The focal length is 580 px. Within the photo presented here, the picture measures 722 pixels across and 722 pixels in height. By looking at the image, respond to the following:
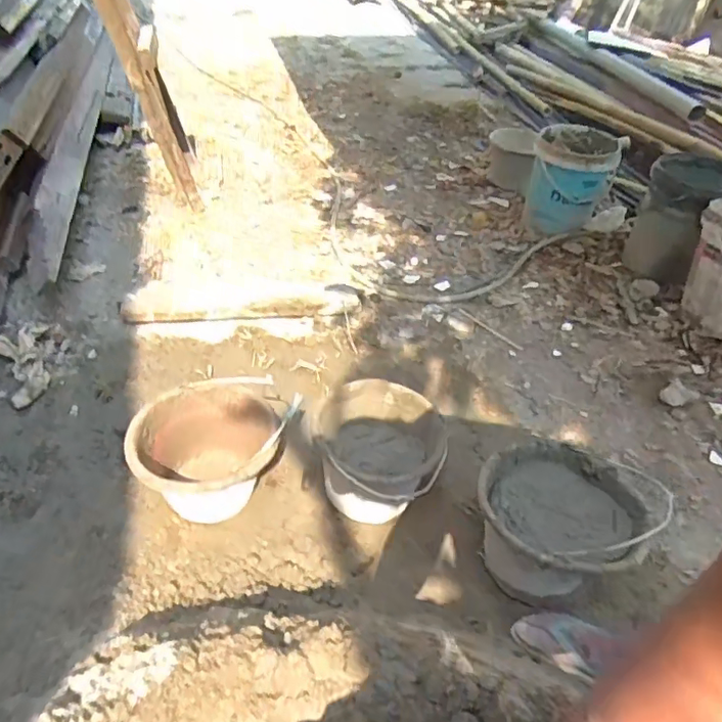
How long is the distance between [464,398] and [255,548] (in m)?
0.708

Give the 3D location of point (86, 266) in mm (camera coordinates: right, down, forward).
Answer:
(-999, -344, 2103)

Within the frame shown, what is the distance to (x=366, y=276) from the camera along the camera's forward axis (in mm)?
2157

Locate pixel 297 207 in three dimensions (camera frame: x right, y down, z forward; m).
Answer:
(-0.292, -0.704, 2.645)

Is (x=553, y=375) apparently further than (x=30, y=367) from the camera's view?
Yes

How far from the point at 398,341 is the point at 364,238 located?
722mm

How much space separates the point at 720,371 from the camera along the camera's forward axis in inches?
68.69

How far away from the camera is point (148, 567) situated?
116.9 cm

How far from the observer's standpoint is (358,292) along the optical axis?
203.8 cm

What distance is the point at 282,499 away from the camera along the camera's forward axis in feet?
4.246

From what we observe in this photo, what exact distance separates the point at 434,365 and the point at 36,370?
111.1 cm

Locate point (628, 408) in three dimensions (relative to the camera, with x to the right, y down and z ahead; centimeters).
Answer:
(75.0, 13.3, 162.2)

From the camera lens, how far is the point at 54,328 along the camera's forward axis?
5.745ft

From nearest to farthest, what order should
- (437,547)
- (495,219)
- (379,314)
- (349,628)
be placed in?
1. (349,628)
2. (437,547)
3. (379,314)
4. (495,219)

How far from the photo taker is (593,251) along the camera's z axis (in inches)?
90.66

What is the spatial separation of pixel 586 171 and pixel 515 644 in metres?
1.740

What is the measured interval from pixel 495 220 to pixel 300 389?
54.70 inches

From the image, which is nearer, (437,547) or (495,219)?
(437,547)

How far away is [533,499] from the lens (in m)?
1.122

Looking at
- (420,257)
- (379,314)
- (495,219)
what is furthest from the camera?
(495,219)

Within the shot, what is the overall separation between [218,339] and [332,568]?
0.883 metres

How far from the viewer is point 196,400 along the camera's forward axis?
1302mm

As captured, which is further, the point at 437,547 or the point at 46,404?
the point at 46,404
